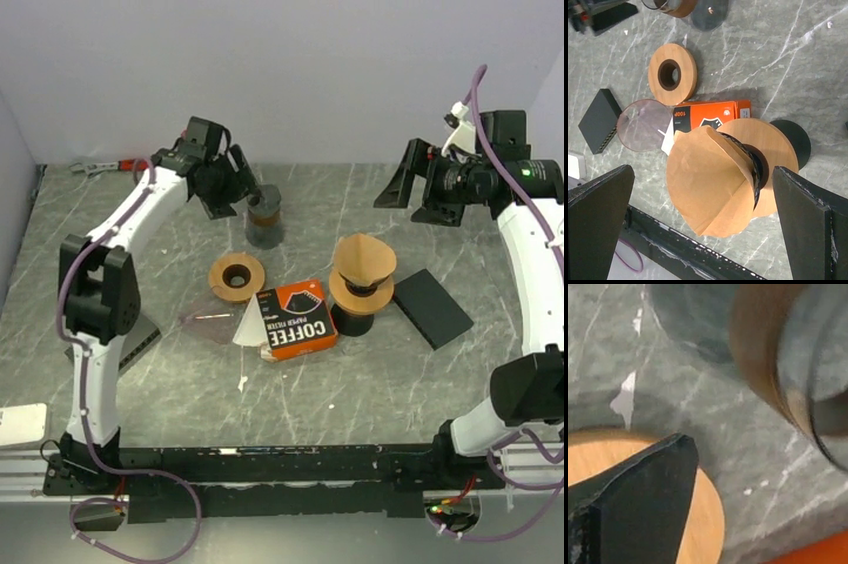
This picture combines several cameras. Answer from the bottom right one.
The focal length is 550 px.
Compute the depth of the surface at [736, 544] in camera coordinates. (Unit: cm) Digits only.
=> 32.8
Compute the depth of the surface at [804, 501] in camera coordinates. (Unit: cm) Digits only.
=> 33.5
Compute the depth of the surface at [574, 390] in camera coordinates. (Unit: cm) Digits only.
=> 25.8
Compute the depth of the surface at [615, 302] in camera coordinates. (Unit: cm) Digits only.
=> 24.7
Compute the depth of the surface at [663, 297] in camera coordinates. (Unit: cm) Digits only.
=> 24.6
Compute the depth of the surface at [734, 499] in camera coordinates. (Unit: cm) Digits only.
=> 31.5
